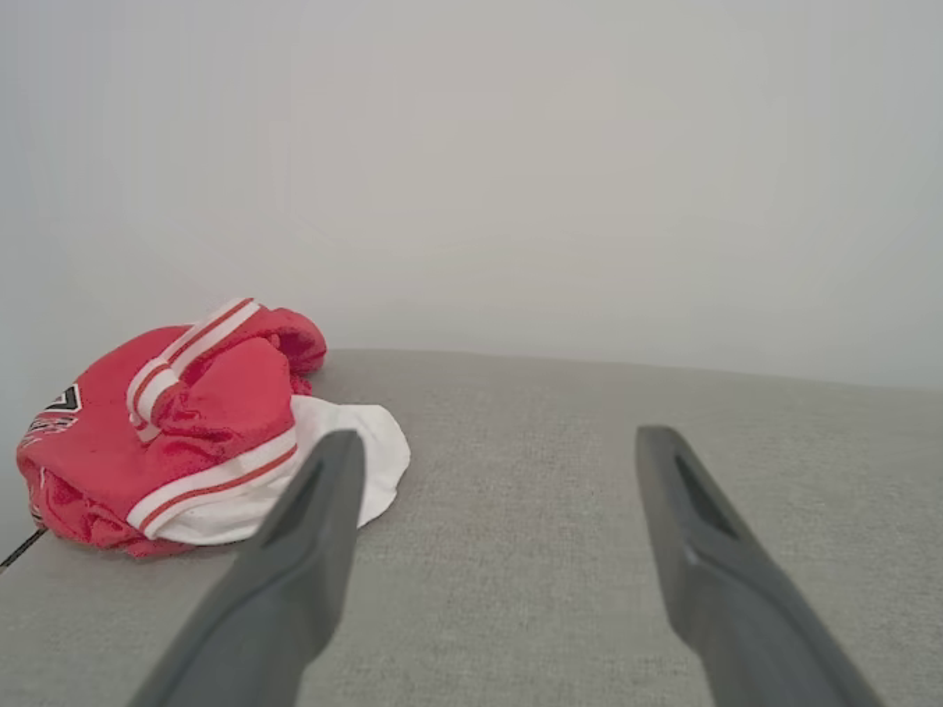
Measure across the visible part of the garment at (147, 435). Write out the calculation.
Physical span ≈ 17.0 cm
Endpoints: (16, 455), (346, 405)
Span in the image = sqrt((346 - 16)^2 + (455 - 405)^2) = 334 px
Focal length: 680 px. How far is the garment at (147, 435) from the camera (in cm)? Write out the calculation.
Depth = focal length * physical span / span in the image = 680 * 17.0 / 334 = 34.6 cm
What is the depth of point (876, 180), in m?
0.58
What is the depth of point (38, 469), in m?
0.34
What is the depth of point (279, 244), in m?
0.65
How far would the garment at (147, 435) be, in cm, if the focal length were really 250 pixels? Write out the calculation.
Depth = focal length * physical span / span in the image = 250 * 17.0 / 334 = 12.7 cm
